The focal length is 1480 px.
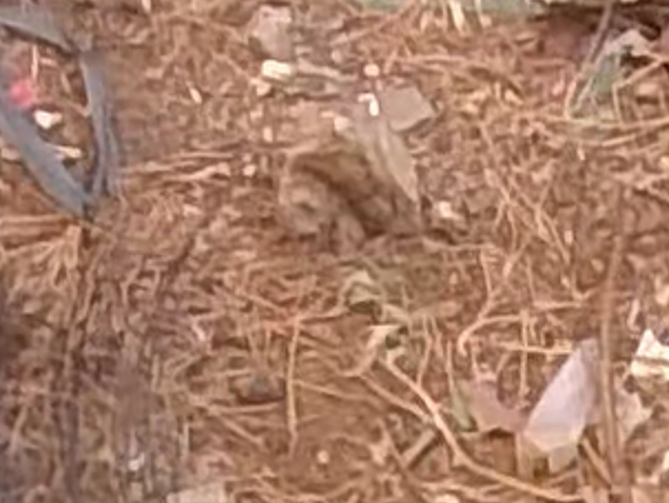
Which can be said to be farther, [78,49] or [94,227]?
[78,49]

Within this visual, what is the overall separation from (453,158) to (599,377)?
14.3 cm

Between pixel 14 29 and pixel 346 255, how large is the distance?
0.813ft

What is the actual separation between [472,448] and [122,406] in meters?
0.163

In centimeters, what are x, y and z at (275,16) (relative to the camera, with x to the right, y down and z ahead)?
(-3.3, -13.2, 82.5)

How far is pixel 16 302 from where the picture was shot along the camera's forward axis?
715mm

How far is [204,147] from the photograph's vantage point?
2.556ft

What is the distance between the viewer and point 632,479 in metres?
0.681

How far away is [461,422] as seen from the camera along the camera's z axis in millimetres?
698

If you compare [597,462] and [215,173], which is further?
[215,173]

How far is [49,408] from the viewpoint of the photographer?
0.689 m

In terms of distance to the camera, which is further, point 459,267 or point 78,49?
point 78,49

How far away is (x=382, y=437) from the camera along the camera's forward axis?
696mm

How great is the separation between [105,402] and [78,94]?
192 mm

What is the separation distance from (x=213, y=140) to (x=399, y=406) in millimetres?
181

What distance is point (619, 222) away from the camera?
748 mm

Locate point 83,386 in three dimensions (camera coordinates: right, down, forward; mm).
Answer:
(-117, 62, 696)

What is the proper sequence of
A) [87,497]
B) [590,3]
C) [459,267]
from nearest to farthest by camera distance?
[87,497] < [459,267] < [590,3]

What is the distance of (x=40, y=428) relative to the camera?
0.683m

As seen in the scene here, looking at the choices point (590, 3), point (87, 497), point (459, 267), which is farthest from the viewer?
point (590, 3)

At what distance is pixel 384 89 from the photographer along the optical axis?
80.5 cm

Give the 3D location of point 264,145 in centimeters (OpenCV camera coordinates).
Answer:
(-3.7, -5.6, 77.9)

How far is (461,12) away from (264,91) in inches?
4.86
